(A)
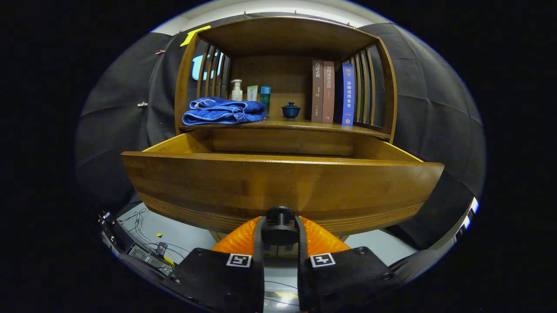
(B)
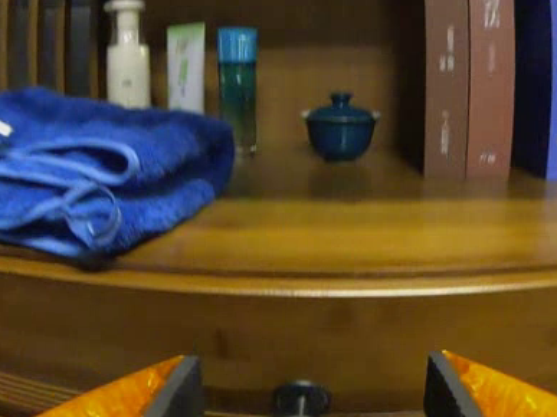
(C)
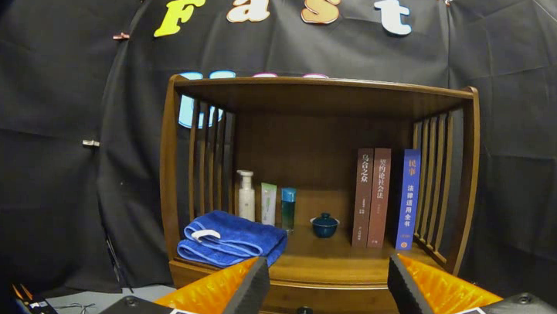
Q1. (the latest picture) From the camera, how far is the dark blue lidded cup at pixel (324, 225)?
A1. 59.5 centimeters

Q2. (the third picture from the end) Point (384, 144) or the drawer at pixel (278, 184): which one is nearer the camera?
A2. The drawer at pixel (278, 184)

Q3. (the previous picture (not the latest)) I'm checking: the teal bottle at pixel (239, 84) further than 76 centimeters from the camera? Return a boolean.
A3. False

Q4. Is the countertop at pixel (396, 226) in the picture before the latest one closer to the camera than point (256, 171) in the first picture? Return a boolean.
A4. False

